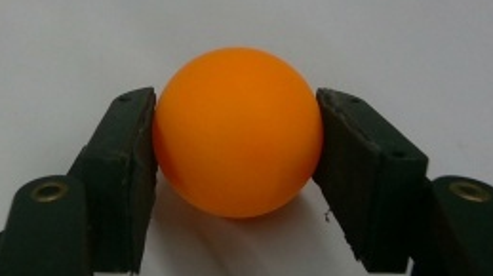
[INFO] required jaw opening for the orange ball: 3.2 cm.
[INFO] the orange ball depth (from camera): 7.2 cm.
